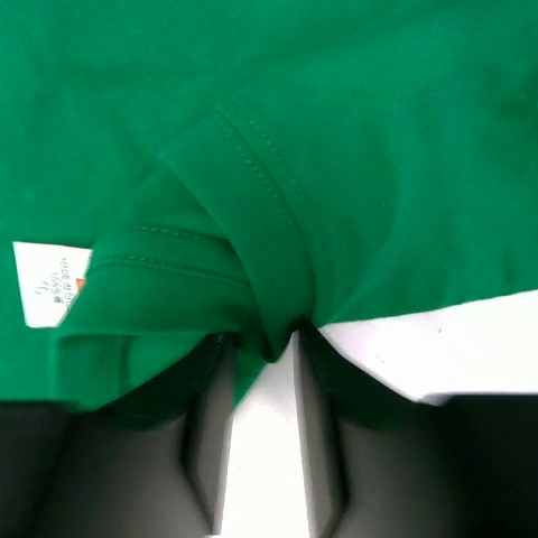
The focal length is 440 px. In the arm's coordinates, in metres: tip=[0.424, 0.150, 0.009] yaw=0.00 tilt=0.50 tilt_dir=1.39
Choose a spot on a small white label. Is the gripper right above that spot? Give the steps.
Small white label: at (49, 283)
Spot straight below the gripper: (263, 327)
Error right in the image ~ -0.077 m
Error up in the image ~ 0.011 m
Image right, in the arm's axes = (cos(yaw), sin(yaw)) = (cos(0.00), sin(0.00)) = (1.000, 0.000)
Image up, in the arm's axes = (-sin(yaw), cos(yaw)) = (0.000, 1.000)
Move = error right * image right + error up * image up = -0.077 * (1.000, 0.000) + 0.011 * (0.000, 1.000) = (-0.077, 0.011) m
Goal = tip + move = (0.424, 0.150) + (-0.077, 0.011) = (0.347, 0.161) m
Distance to move = sqrt((-0.077)**2 + 0.011**2) = 0.078 m
Lined up (within 0.02 m)? 0.078 >= 0.02, so no
